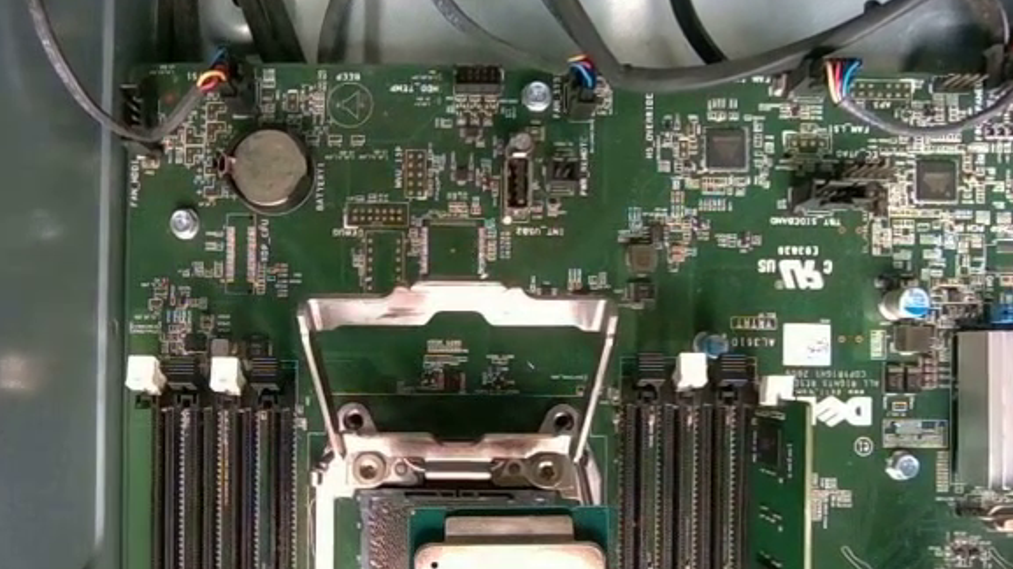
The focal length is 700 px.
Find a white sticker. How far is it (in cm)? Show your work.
Position in the image: (808, 341)
Opposite edges: (783, 345), (831, 345)
Apparent size = 831 - 783 = 48 px
Real size ≈ 1.3 cm
Distance from the camera = focal length * real size / apparent size = 700 * 1.3 / 48 = 19.0 cm
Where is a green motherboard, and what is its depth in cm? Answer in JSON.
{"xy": [757, 232], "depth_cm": 18.8}
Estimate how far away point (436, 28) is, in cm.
20.3
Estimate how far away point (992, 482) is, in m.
0.175
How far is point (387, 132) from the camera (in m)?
0.187
